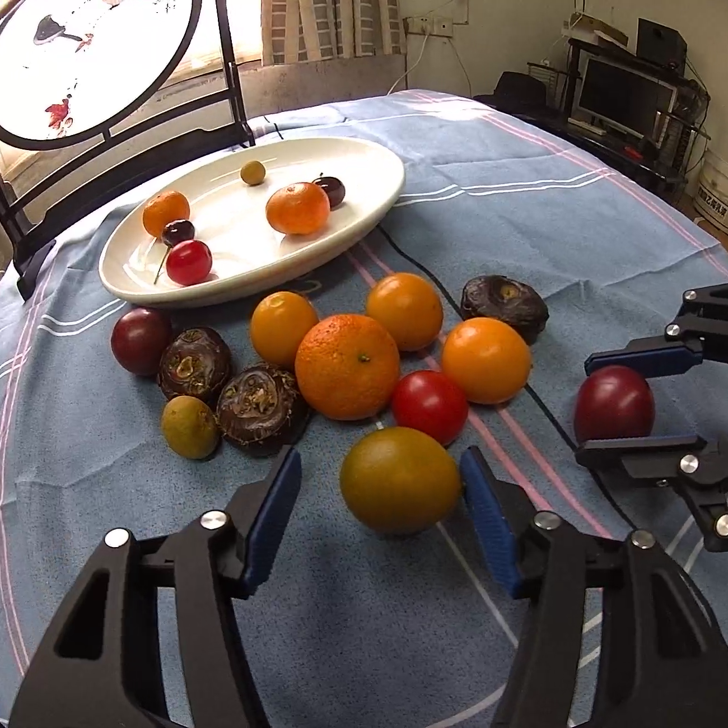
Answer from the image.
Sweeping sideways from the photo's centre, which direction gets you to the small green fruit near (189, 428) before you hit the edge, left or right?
left
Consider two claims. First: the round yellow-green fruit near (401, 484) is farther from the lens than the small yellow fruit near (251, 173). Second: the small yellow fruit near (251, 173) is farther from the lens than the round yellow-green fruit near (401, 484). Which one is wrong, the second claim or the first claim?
the first claim
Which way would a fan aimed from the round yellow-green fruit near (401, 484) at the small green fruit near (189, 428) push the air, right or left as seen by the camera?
left
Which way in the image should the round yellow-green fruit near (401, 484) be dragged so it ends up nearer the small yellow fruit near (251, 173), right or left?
left
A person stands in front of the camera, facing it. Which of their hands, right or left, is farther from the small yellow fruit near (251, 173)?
left
